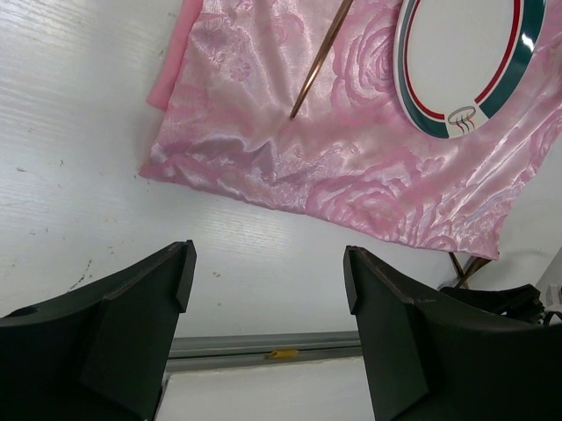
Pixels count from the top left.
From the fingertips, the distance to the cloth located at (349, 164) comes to 23 cm.
